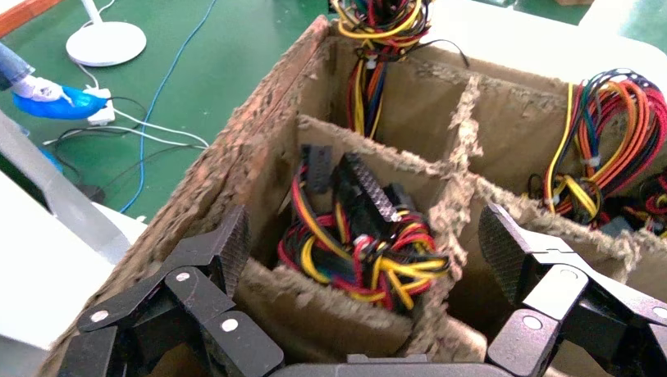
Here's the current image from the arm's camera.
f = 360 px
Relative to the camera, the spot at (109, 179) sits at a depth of 1451 millimetres.
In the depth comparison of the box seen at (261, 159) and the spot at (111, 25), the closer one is the box seen at (261, 159).
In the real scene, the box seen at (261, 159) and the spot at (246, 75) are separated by 1848 millimetres, point to point.
